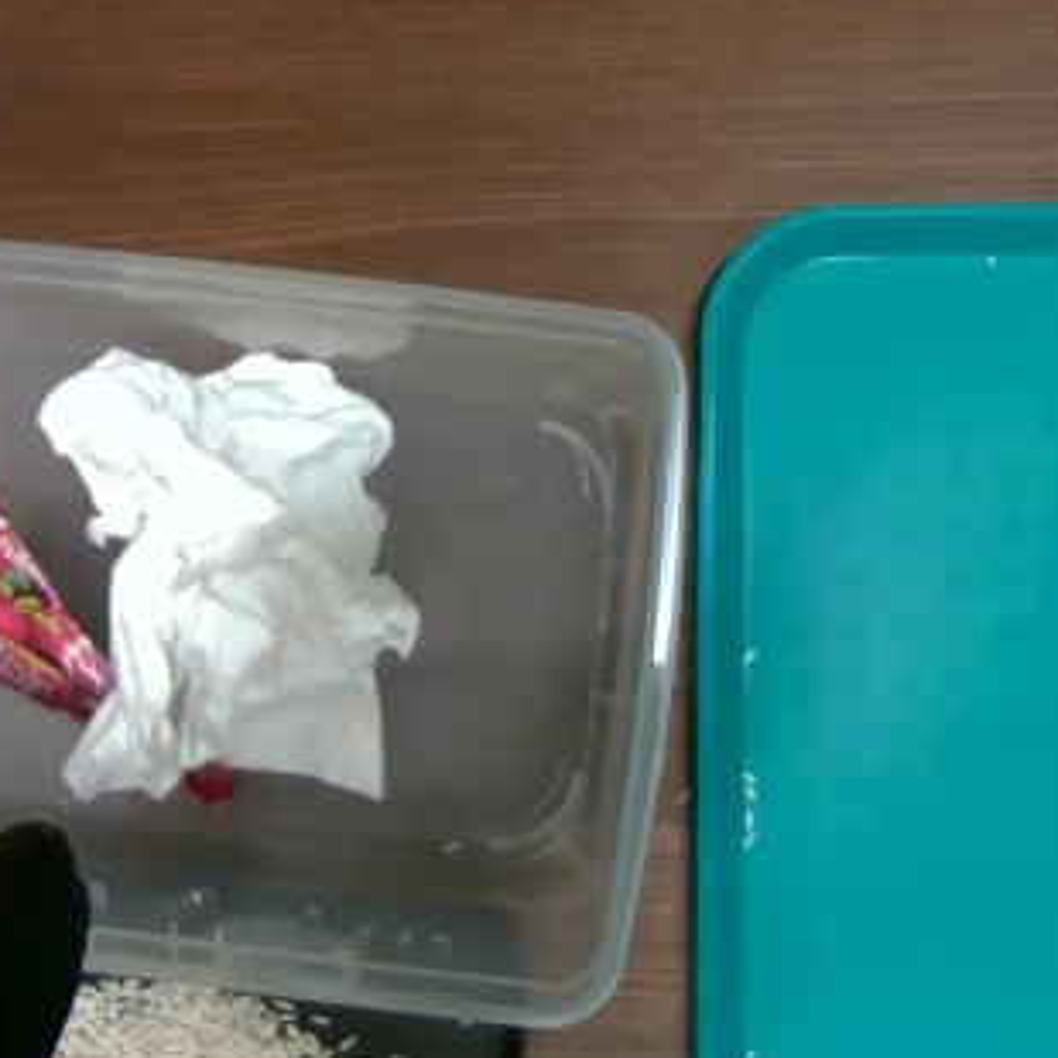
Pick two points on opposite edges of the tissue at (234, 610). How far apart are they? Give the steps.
Real size ≈ 12.7 cm
Edge pixels: (216, 373), (247, 769)
Size in the image = √((247 - 216)² + (769 - 373)²) = 397 px
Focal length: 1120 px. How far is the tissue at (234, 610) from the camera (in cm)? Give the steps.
Distance from the camera = focal length · real size / size in the image = 1120 · 12.7 / 397 = 35.8 cm
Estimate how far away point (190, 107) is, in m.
0.41
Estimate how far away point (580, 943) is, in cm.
30.6
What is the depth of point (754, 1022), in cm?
37.0
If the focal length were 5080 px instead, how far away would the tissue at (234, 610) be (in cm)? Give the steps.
Distance from the camera = focal length · real size / size in the image = 5080 · 12.7 / 397 = 162.5 cm
